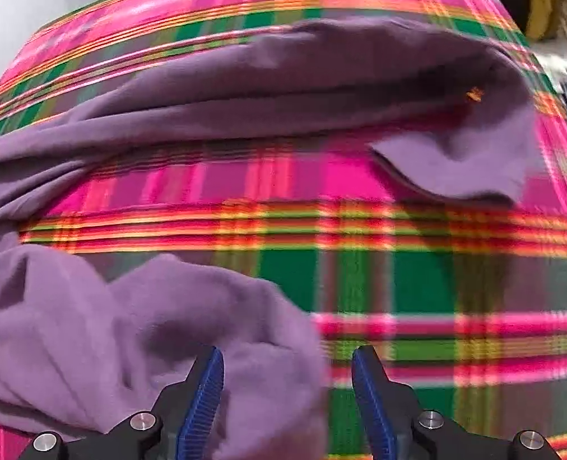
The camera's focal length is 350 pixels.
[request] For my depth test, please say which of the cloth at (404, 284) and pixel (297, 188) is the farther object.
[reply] Pixel (297, 188).
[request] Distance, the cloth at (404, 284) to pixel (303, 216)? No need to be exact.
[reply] It comes to 59 millimeters.
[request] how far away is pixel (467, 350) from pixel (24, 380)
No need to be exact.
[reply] Roughly 230 millimeters in a straight line.
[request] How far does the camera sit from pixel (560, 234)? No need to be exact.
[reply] Approximately 148 millimeters.
